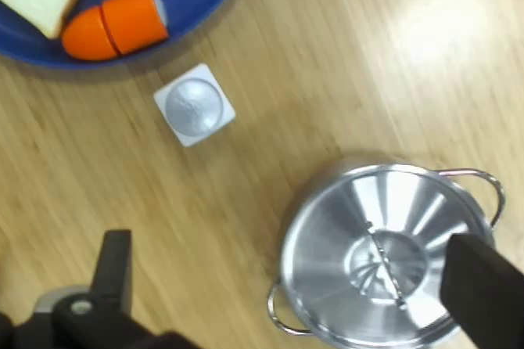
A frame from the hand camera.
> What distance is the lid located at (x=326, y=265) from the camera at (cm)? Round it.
About 34 cm
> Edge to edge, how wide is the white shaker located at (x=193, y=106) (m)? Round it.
About 0.04 m
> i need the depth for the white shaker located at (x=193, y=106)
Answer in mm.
About 314 mm
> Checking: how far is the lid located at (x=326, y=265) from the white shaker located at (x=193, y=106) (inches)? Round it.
About 5 in
